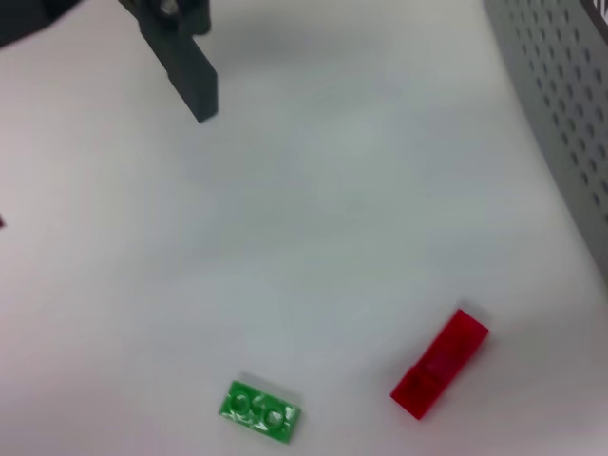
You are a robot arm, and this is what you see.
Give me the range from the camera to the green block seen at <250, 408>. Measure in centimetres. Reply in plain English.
From where the picture was taken, the green block seen at <250, 408> is about 24.6 cm away.

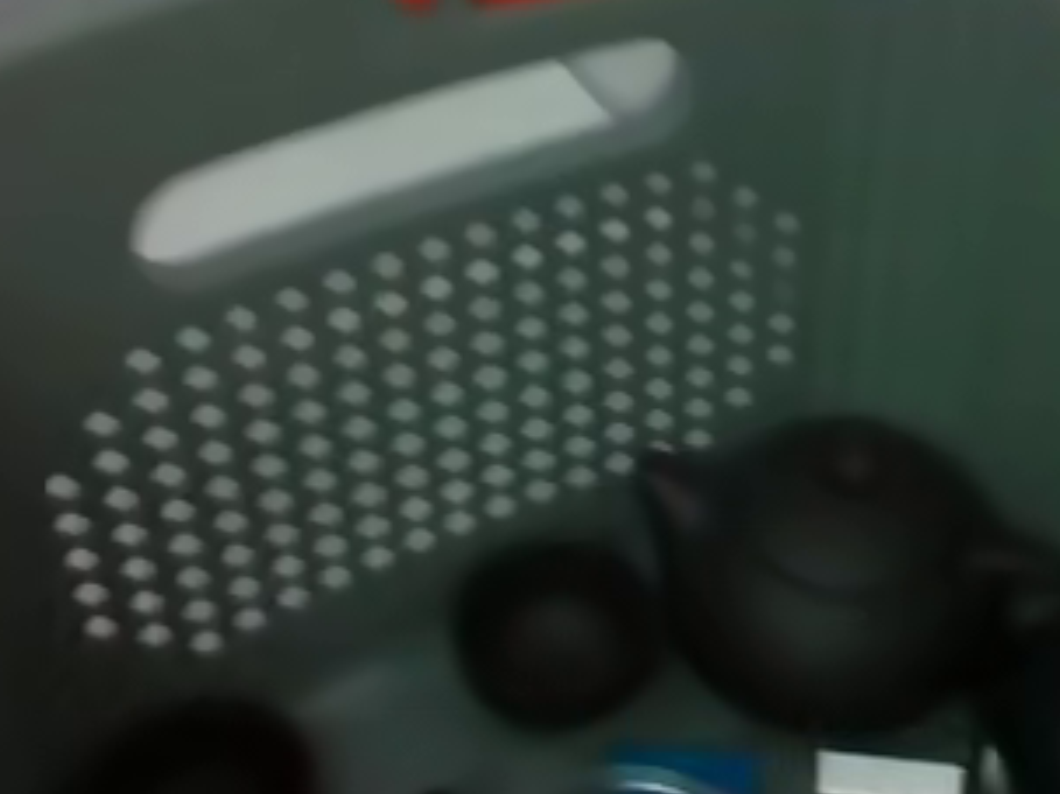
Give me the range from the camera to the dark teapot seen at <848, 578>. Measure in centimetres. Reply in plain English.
From where the picture was taken, the dark teapot seen at <848, 578> is about 45.3 cm away.

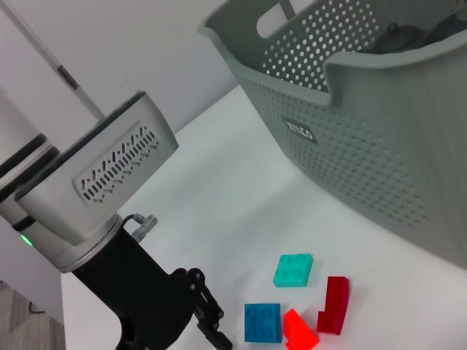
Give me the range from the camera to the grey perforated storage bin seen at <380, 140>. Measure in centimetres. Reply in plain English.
From where the picture was taken, the grey perforated storage bin seen at <380, 140> is about 27.6 cm away.

